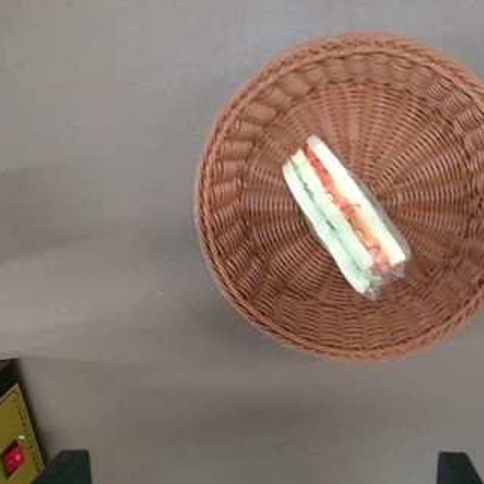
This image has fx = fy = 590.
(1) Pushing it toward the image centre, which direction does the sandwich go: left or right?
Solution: Left.
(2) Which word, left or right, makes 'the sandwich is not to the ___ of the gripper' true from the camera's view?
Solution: Left.
